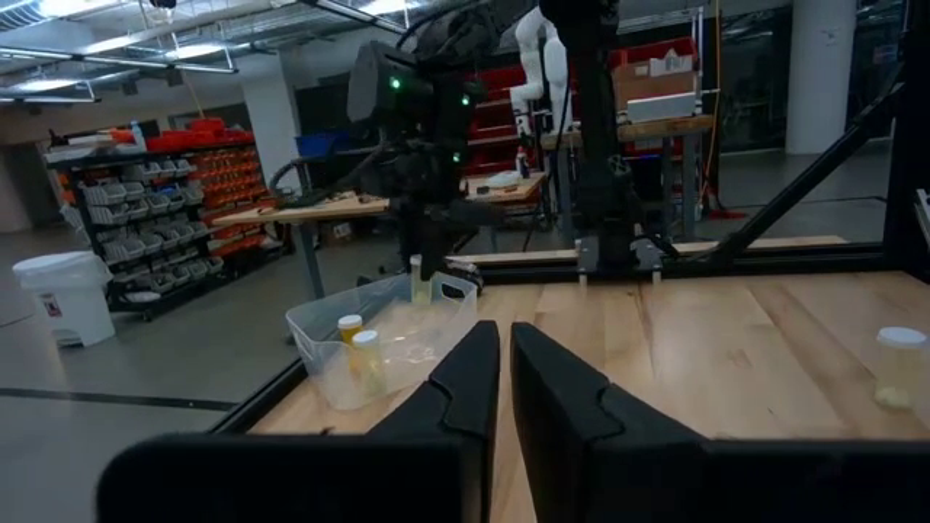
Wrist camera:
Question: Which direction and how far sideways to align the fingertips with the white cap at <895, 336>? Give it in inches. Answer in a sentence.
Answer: With respect to the gripper tips, the lateral displacement of the white cap at <895, 336> is 12.8 in right.

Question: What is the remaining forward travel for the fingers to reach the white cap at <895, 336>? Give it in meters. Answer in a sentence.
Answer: Along where the gripper points, the separation between its tips and the white cap at <895, 336> is 0.230 m.

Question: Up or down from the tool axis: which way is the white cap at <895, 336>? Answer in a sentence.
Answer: For pointing at the white cap at <895, 336>, the required vertical shift in the tool frame is down.

